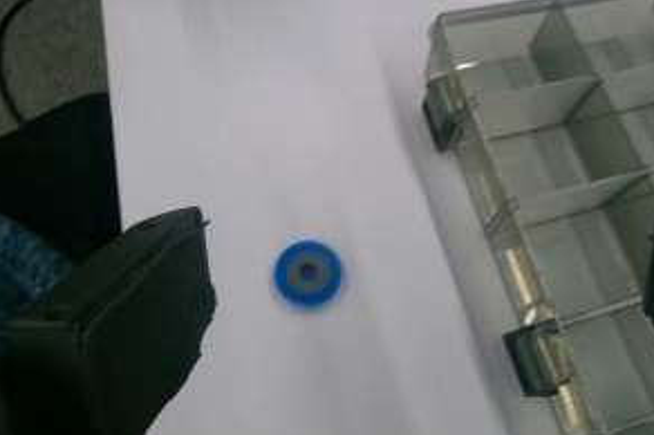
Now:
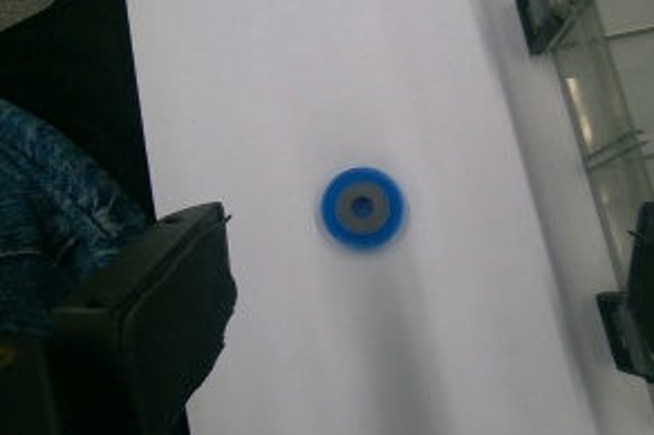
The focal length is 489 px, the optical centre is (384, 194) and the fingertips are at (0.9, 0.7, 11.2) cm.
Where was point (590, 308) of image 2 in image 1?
[499, 347]
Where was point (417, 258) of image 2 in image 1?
[356, 313]
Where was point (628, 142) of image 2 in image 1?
[509, 206]
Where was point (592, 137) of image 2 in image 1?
[487, 209]
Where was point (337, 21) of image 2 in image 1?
[286, 127]
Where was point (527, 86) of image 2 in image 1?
[436, 174]
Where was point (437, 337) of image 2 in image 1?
[375, 379]
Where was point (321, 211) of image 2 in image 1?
[274, 277]
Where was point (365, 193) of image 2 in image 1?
[310, 260]
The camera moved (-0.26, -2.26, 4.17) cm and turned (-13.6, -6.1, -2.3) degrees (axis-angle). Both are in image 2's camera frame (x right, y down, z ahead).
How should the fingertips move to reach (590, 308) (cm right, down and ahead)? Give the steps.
Match in image 1: (499, 347)
Lens distortion: small
Corrected for the turn = (499, 347) rotated by (13.6, 6.1, 2.3) degrees = (545, 234)
Disparity in y = 234 - 308 = -74 px
Pixels from centre = 234 - 194 = 40 px
Depth = (focal length * move down - pixels from centre * move ahead) / disparity = (489 * (-2.26) - 40 * 4.17) / (-74) = (-1105.14 - 166.8) / (-74) = -1271.94 / (-74) = 17.2 cm
Right of the camera = (x - centre x) * depth / focal length = (590 - 384) * 17.2 / 489 = 7.2 cm
Down from the camera = (y - centre y) * depth / focal length = (308 - 194) * 17.2 / 489 = 4.0 cm
Offset = (right, down, depth) - fingertips = (7.2, 4.0, 17.2) - (0.9, 0.7, 11.2) = (6.3, 3.3, 6.0) cm
If I closed now, would that point be between the fingertips? no
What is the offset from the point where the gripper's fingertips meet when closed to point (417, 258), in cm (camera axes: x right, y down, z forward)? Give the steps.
Match in image 1: (356, 313)
Lens distortion: small
Corrected for the turn = (356, 313) rotated by (13.6, 6.1, 2.3) degrees = (406, 194)
Disparity in y = 194 - 258 = -64 px
Pixels from centre = 194 - 194 = 0 px
Depth = (focal length * move down - pixels from centre * move ahead) / disparity = (489 * (-2.26) - 0 * 4.17) / (-64) = (-1105.14 - 0) / (-64) = -1105.14 / (-64) = 17.3 cm
Right of the camera = (x - centre x) * depth / focal length = (417 - 384) * 17.3 / 489 = 1.2 cm
Down from the camera = (y - centre y) * depth / focal length = (258 - 194) * 17.3 / 489 = 2.3 cm
Offset = (right, down, depth) - fingertips = (1.2, 2.3, 17.3) - (0.9, 0.7, 11.2) = (0.3, 1.6, 6.1) cm
If I closed now, would that point be between the fingertips? no
